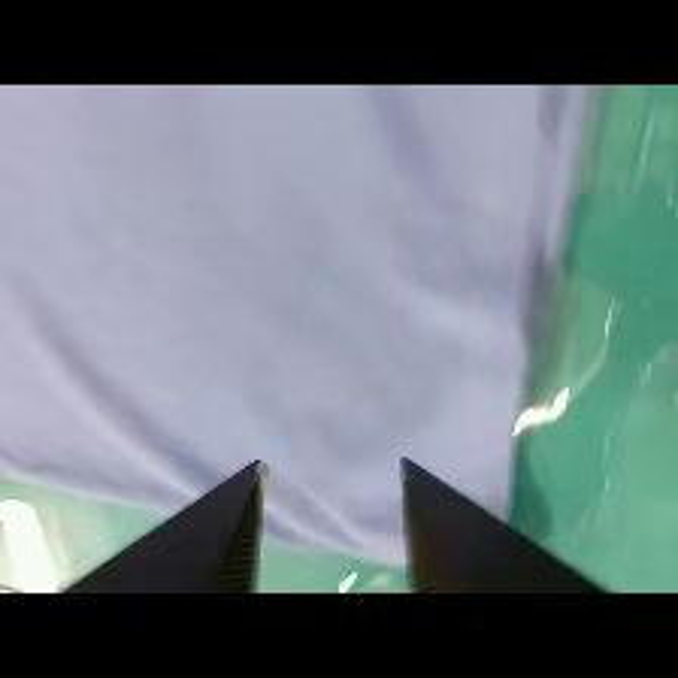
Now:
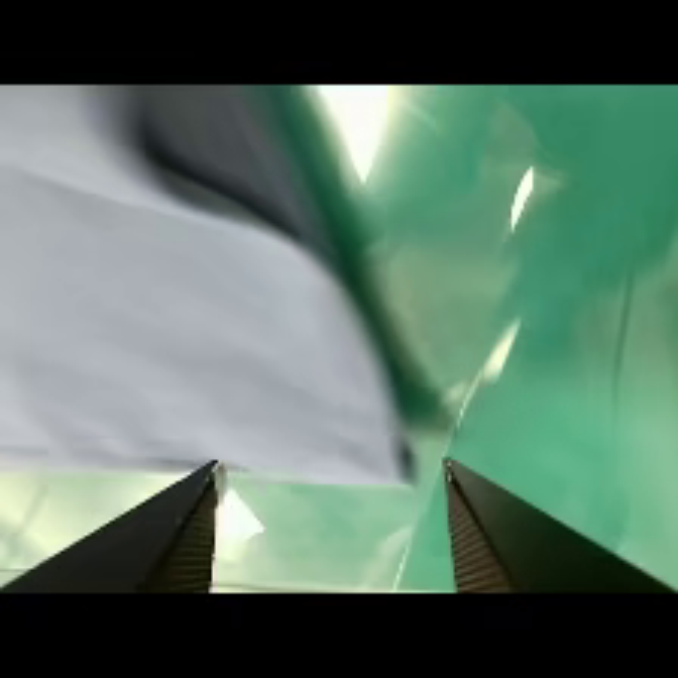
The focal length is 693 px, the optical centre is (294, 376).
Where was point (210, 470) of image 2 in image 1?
on the gripper
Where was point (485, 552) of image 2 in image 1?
on the gripper
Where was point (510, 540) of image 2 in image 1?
on the gripper
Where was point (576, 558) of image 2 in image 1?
on the gripper
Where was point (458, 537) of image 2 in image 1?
on the gripper
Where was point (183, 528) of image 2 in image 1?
on the gripper
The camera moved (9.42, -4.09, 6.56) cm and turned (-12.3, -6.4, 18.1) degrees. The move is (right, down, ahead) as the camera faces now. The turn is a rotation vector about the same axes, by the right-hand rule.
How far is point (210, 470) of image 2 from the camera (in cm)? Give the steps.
Match in image 1: it moves with the camera, so can't triangulate
Estimated depth ~ 15.9 cm
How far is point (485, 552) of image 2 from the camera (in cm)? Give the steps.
Match in image 1: it moves with the camera, so can't triangulate
Estimated depth ~ 13.8 cm
